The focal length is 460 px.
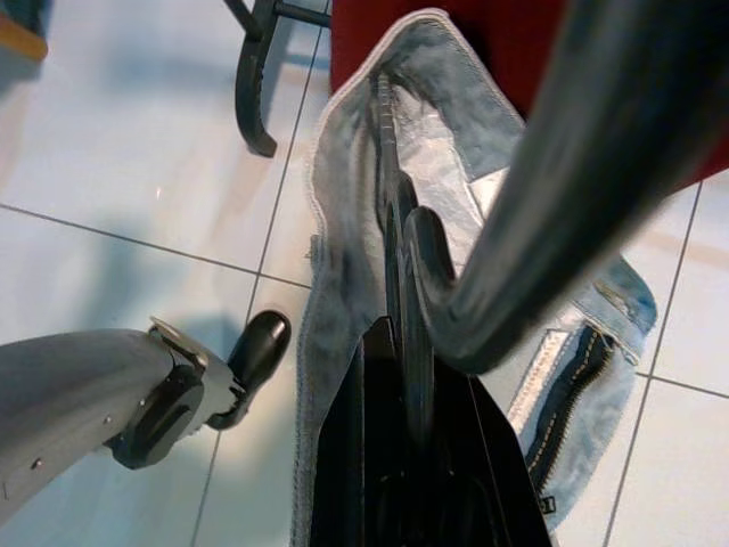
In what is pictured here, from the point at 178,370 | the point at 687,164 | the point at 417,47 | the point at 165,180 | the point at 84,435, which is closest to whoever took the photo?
the point at 687,164

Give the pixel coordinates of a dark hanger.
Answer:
[401,262]

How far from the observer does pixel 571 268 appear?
6.1 cm

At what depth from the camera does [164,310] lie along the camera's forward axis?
0.67 metres

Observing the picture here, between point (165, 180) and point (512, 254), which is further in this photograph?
point (165, 180)

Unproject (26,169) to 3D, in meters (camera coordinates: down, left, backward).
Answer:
(-0.150, 0.526, -0.703)

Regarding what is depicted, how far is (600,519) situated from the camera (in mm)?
620

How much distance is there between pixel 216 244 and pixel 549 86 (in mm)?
656

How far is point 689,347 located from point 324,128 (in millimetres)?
655

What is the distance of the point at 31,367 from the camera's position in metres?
0.24

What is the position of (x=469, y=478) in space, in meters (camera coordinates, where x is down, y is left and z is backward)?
(0.030, -0.015, -0.063)

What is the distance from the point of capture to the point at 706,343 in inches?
23.40

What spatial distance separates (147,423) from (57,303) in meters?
0.50

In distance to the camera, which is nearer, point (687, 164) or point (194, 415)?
point (687, 164)

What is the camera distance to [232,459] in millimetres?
657

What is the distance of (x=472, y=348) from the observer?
72 mm

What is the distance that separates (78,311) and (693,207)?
0.89 metres

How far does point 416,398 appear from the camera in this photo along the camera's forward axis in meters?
0.07
